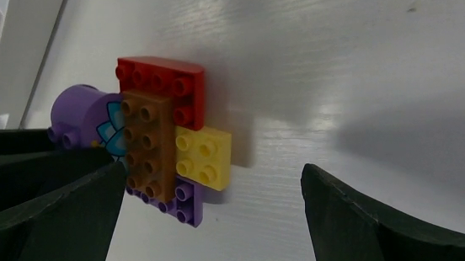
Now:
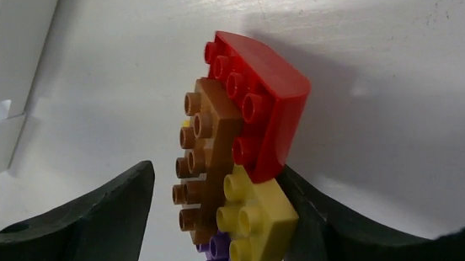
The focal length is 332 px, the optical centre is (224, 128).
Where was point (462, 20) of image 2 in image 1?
[399, 22]
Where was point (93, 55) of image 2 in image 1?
[89, 68]
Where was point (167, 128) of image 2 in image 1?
hidden
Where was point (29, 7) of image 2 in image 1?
[30, 26]
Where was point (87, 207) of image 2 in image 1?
on the gripper
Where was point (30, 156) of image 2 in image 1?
hidden
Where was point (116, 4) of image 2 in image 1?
[111, 21]
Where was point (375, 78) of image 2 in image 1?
[336, 73]
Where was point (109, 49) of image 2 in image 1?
[105, 61]
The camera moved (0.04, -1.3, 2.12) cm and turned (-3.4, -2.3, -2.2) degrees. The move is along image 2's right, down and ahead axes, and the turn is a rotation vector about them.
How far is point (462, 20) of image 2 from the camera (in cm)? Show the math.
Same point in image 1: (399, 22)
Lens distortion: small
Corrected for the turn = (399, 22) rotated by (3.4, 2.3, 2.2) degrees = (425, 5)
Shift in x = 425 - 462 = -37 px
Pixels from centre = 425 - 224 = 201 px
Depth = (focal length * move right - pixels from centre * move ahead) / shift = (332 * 0.04 - 201 * 2.12) / (-37) = (13.28 - 426.12) / (-37) = -412.84 / (-37) = 11.2 cm
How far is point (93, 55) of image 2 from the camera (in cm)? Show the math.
Same point in image 1: (89, 68)
Lens distortion: small
Corrected for the turn = (89, 68) rotated by (3.4, 2.3, 2.2) degrees = (105, 44)
Shift in x = 105 - 93 = 12 px
Pixels from centre = 105 - 224 = -119 px
Depth = (focal length * move right - pixels from centre * move ahead) / shift = (332 * 0.04 - (-119) * 2.12) / 12 = (13.28 - (-252.28)) / 12 = 265.56 / 12 = 22.1 cm
